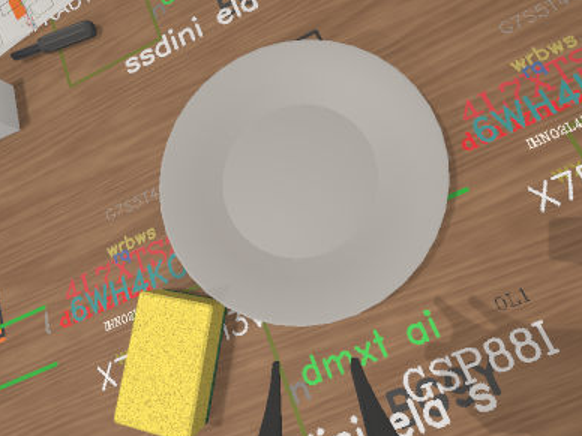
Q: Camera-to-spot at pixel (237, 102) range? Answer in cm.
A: 32.8 cm
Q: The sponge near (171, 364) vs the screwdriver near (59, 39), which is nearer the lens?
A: the sponge
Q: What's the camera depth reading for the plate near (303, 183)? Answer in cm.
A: 31.5 cm
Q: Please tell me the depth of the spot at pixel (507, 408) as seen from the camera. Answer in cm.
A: 27.2 cm
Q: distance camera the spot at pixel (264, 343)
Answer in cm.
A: 31.0 cm
